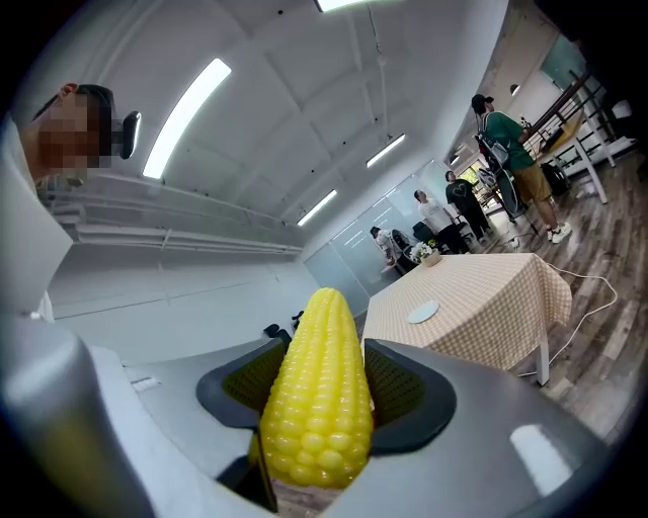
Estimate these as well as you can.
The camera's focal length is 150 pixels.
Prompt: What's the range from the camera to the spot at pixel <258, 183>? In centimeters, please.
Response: 287.5 cm

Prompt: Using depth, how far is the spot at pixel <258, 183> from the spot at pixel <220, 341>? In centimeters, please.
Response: 299.0 cm

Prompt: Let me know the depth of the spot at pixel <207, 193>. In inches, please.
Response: 89.0 in

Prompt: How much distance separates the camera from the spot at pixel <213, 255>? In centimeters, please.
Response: 261.4 cm

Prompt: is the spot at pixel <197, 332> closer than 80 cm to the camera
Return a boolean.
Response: False

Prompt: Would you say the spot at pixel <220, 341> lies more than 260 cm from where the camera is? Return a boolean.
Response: False

